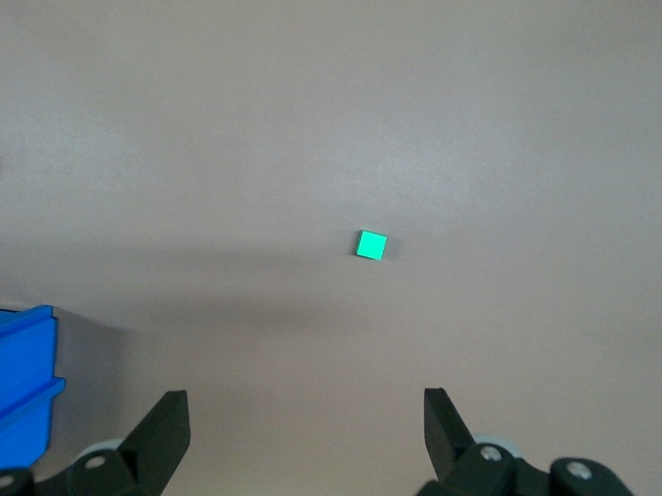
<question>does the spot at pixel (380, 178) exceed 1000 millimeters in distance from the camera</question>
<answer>No.</answer>
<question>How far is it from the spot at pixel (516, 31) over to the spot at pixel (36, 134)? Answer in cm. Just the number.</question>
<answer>72.4</answer>
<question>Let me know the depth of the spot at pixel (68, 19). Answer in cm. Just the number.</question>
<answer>57.8</answer>
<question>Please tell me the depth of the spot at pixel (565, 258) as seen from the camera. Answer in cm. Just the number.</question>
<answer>60.5</answer>
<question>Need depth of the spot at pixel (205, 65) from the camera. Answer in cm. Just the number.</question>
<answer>58.2</answer>
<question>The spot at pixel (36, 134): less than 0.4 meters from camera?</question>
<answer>No.</answer>
